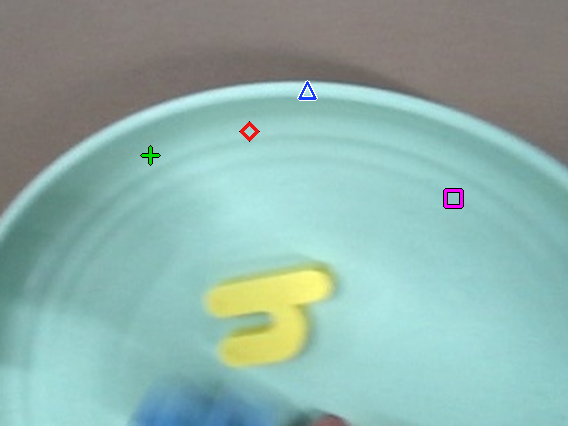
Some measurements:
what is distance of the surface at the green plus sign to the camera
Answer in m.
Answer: 0.183
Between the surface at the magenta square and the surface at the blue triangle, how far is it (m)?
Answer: 0.047
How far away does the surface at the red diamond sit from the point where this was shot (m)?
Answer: 0.181
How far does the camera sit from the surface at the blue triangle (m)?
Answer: 0.161
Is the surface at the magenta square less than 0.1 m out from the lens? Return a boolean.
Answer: false
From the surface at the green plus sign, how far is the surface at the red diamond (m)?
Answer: 0.026
